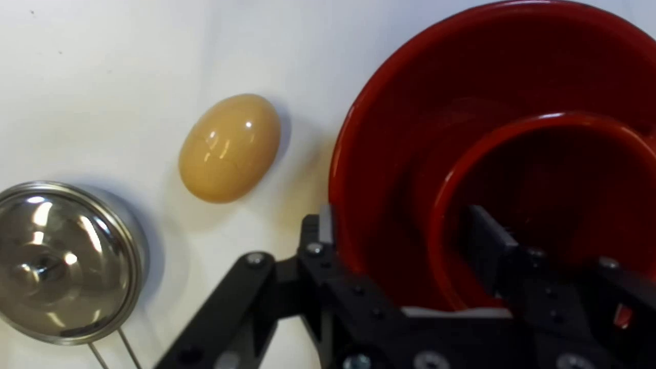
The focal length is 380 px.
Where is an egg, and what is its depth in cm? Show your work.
Position in the image: (231, 144)
Edges: (195, 195), (266, 100)
Size in pixels = √((266 - 195)² + (195 - 100)²) = 119 px
True size ≈ 6.1 cm
Distance from the camera = focal length × true size / size in pixels = 380 × 6.1 / 119 = 19.5 cm
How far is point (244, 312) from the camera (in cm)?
9.4
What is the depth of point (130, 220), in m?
0.225
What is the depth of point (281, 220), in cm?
23.3
